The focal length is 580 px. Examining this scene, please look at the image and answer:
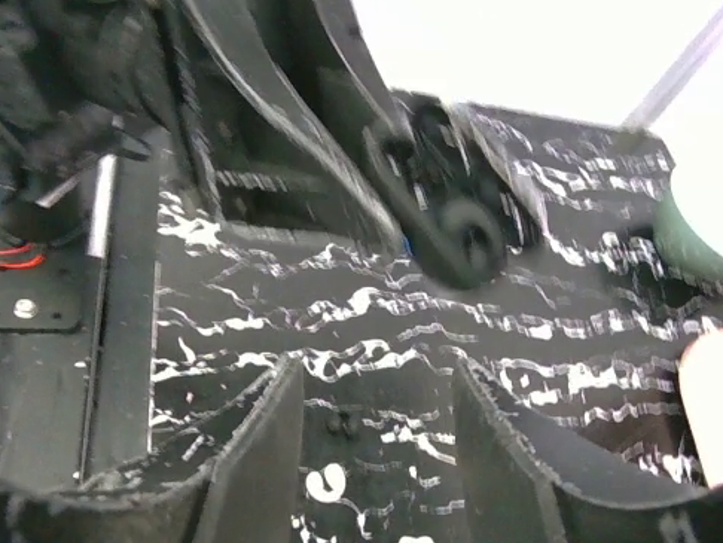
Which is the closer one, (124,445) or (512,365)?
(124,445)

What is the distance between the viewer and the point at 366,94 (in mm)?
223

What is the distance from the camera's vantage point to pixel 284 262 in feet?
1.748

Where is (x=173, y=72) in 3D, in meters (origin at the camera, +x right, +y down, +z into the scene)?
(-0.068, -0.072, 0.216)

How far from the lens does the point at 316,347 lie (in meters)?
0.492

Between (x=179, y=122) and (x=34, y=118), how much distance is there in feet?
0.442

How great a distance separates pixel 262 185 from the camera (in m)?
0.226

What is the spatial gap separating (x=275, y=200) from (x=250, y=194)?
0.010 meters

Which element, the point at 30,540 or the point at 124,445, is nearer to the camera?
the point at 30,540

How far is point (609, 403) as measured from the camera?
549mm

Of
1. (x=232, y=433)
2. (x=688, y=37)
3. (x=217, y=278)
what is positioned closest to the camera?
(x=232, y=433)

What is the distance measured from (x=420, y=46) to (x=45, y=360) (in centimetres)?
55.9

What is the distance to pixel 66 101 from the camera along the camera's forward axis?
0.310 m

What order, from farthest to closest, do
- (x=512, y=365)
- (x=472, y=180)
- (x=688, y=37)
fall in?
(x=688, y=37) > (x=512, y=365) > (x=472, y=180)

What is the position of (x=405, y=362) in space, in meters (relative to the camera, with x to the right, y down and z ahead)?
(0.039, 0.080, 0.509)

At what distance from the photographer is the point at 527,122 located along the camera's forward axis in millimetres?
784

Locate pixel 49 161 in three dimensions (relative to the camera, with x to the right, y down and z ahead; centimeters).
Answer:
(-19.2, -6.8, 36.6)

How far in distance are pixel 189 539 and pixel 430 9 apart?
28.78 inches

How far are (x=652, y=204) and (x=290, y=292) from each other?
1.723 feet

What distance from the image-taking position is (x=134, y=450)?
405 millimetres

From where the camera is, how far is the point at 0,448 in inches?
14.84

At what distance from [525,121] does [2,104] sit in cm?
63.4

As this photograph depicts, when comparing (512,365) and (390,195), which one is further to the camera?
(512,365)
